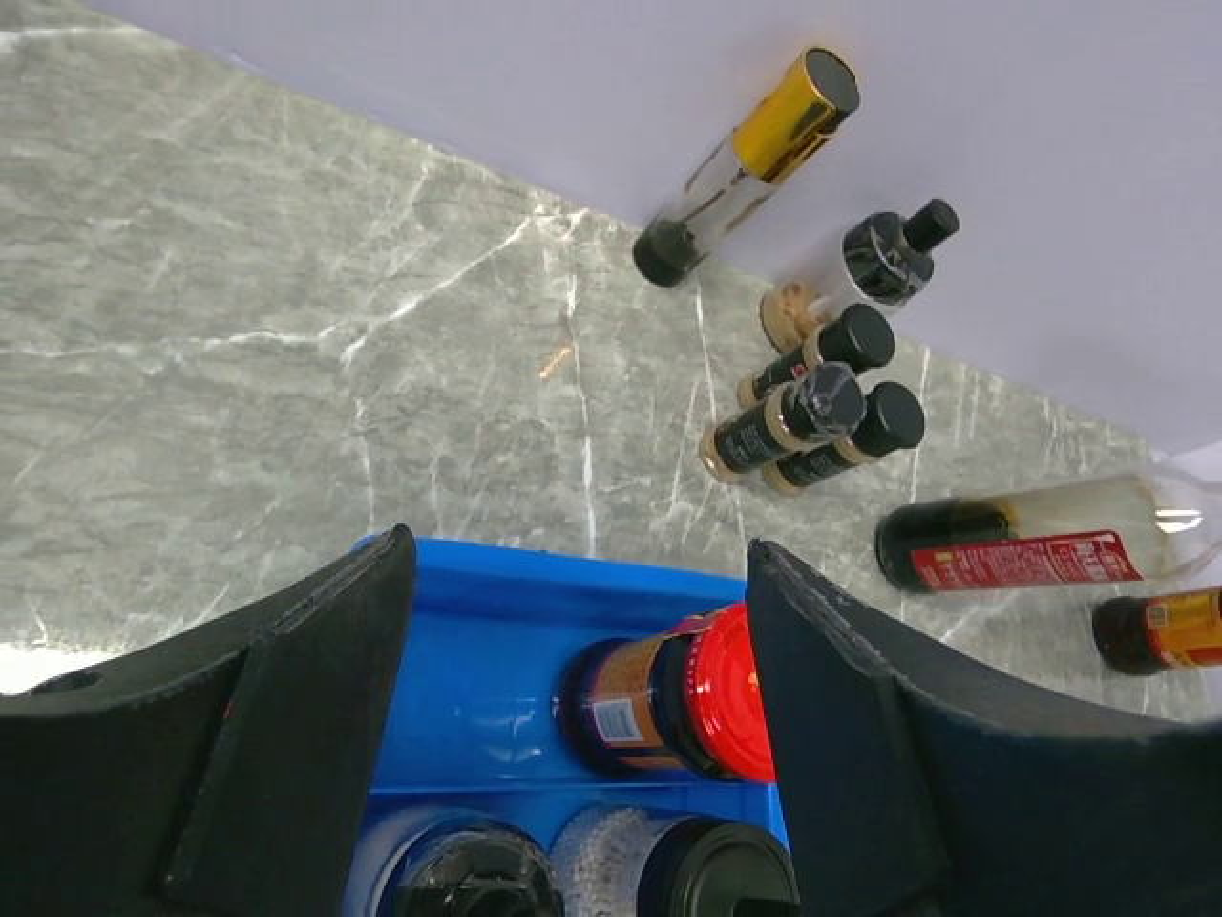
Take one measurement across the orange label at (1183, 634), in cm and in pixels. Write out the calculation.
True span ≈ 5.6 cm
Opposite edges: (1183, 593), (1183, 665)
Span in the image = 665 − 593 = 72 px
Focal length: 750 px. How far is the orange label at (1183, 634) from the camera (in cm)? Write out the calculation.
Depth = focal length × true span ÷ span in the image = 750 × 5.6 ÷ 72 = 58.3 cm
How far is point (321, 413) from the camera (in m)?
0.374
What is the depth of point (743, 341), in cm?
53.4
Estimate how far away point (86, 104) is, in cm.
36.7
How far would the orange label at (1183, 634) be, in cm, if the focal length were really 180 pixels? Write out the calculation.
Depth = focal length × true span ÷ span in the image = 180 × 5.6 ÷ 72 = 14.0 cm
